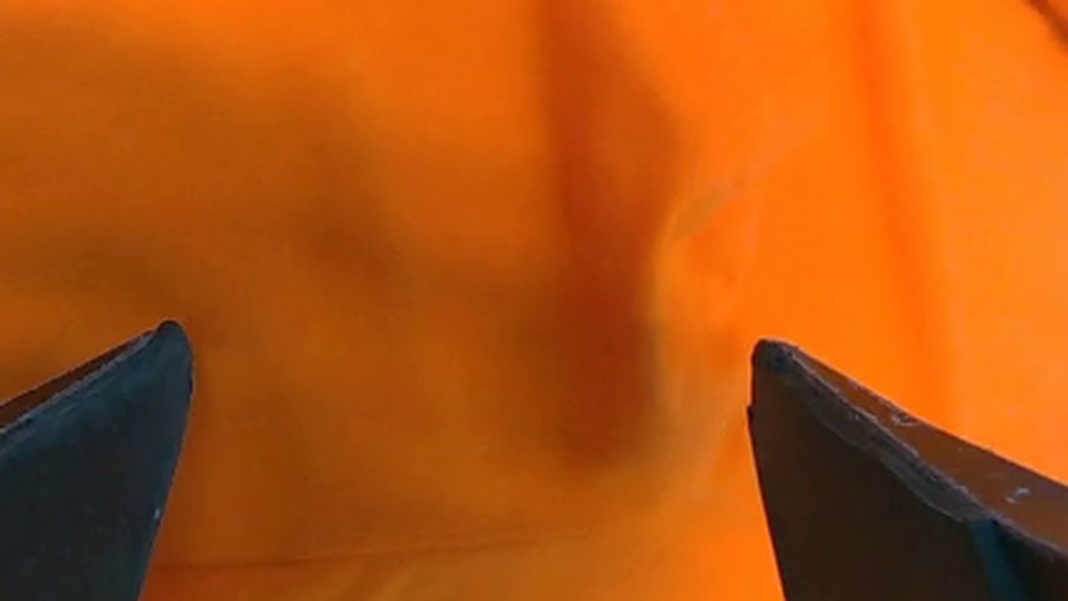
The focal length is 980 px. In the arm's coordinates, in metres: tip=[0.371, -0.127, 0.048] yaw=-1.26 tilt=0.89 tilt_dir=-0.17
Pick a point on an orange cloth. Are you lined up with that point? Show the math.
Orange cloth: at (488, 28)
Spot straight below the gripper: (390, 322)
Offset right in the image ≈ 0.018 m
Offset up in the image ≈ 0.052 m
Image right, in the arm's axes = (cos(yaw), sin(yaw)) = (cos(-1.26), sin(-1.26)) = (0.306, -0.952)
Image up, in the arm's axes = (-sin(yaw), cos(yaw)) = (0.952, 0.306)
Move = offset right × image right + offset up × image up = 0.018 × (0.306, -0.952) + 0.052 × (0.952, 0.306) = (0.055, -0.001) m
Target = tip + move = (0.371, -0.127) + (0.055, -0.001) = (0.426, -0.128) m
Length of the move = √(0.055² + (-0.001)²) = 0.055 m
Lined up (within 0.02 m)? 0.055 ≥ 0.02, so no
